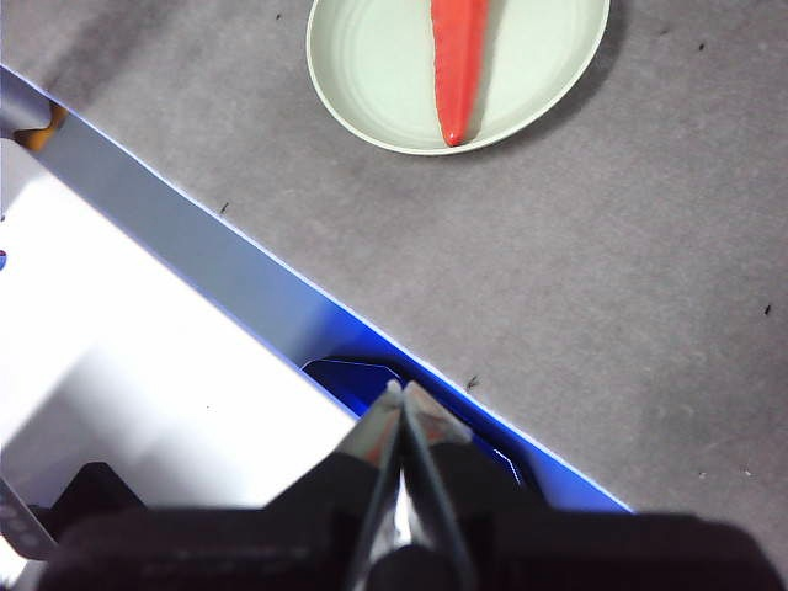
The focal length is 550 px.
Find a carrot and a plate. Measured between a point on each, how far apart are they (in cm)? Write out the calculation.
Carrot: pixel (458, 19), depth ≈ 36.6 cm
Plate: pixel (371, 52), depth ≈ 40.1 cm
Offset across the image ≈ 6.0 cm
Depth offset = 40.1 - 36.6 = 3.5 cm
Total distance = √(offset across the image² + depth offset²) = √(6.0² + 3.5²) = 6.9 cm
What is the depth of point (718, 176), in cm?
31.9
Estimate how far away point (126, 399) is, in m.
0.383
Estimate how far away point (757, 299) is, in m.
0.300
